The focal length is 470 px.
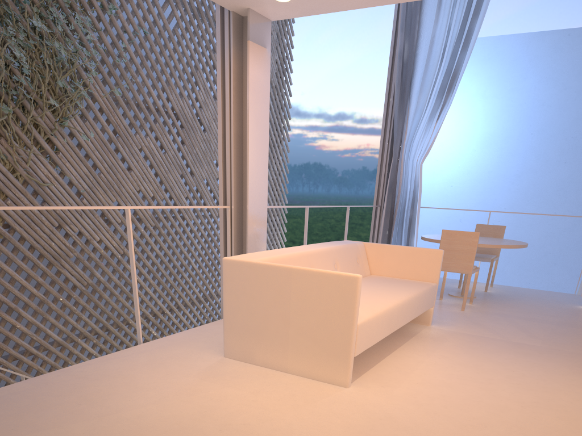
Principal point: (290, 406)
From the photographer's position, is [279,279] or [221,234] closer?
[279,279]

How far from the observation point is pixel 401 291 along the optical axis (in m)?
1.88

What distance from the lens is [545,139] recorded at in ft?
25.7

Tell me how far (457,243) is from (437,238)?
36 cm

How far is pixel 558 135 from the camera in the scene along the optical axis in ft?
25.3

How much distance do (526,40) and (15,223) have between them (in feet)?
28.6

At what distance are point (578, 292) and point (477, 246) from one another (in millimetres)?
1771

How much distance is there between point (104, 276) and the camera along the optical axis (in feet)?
11.3

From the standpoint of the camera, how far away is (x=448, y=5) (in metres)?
2.91

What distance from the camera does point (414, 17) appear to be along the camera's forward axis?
295cm

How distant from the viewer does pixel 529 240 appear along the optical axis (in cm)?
844

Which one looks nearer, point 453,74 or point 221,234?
point 221,234

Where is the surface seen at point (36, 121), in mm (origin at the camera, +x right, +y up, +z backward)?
(-1462, 1635, -2688)

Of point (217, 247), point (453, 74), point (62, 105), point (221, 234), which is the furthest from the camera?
point (217, 247)

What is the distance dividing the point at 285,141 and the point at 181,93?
1984mm

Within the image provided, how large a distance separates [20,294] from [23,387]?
178 centimetres

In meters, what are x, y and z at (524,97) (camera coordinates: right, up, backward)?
(3.89, 5.14, -7.79)

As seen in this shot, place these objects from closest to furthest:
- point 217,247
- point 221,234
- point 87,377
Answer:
point 87,377 → point 221,234 → point 217,247

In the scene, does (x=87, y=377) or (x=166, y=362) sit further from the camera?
(x=166, y=362)

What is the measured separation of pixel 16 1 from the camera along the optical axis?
262 cm

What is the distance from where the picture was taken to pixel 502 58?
7.76m

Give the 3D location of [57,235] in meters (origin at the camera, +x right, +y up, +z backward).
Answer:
(-1.48, 1.08, -2.96)

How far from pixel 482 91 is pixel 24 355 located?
28.7 ft
